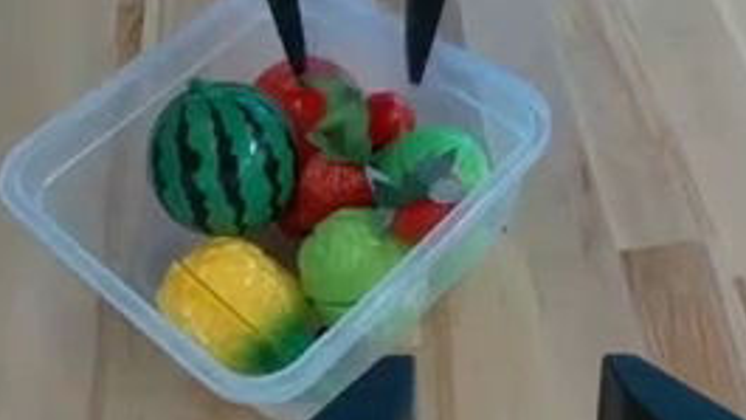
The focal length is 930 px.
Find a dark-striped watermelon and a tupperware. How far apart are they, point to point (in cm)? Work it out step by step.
Dark-striped watermelon: at (220, 159), depth ≈ 36.8 cm
Tupperware: at (508, 108), depth ≈ 38.0 cm
Gap across the image ≈ 11.6 cm
Depth gap = 38.0 − 36.8 = 1.2 cm
Straight-line distance = √(gap across the image² + depth gap²) = √(11.6² + 1.2²) = 11.7 cm
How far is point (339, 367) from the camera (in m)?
0.363
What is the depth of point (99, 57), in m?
0.519
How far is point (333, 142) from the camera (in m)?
0.380
